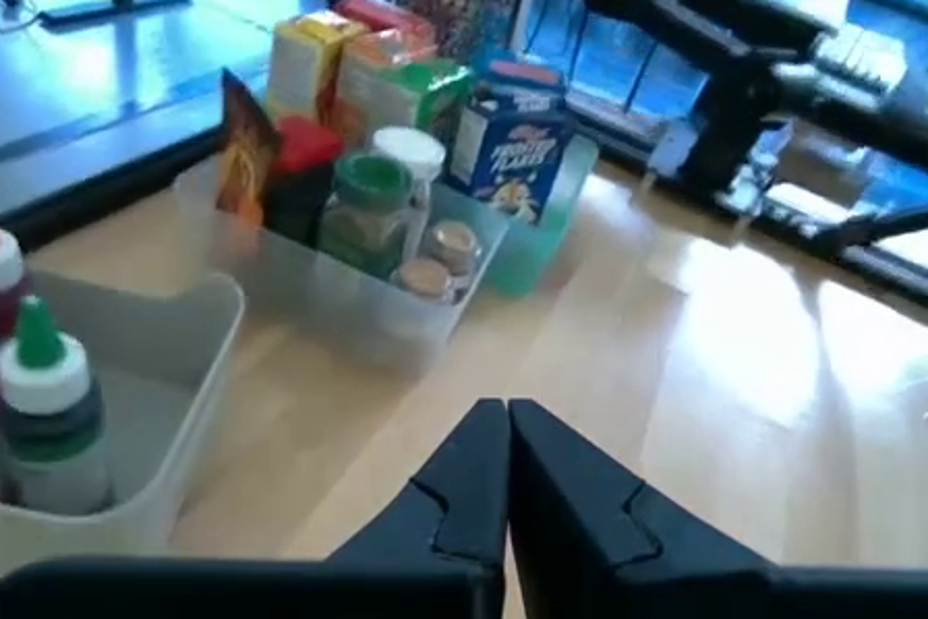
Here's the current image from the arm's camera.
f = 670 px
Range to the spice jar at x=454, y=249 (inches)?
about 16.9in
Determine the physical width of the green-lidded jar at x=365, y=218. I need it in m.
about 0.044m
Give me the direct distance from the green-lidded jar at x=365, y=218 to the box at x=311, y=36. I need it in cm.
about 17.5cm
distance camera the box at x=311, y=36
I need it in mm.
about 459mm
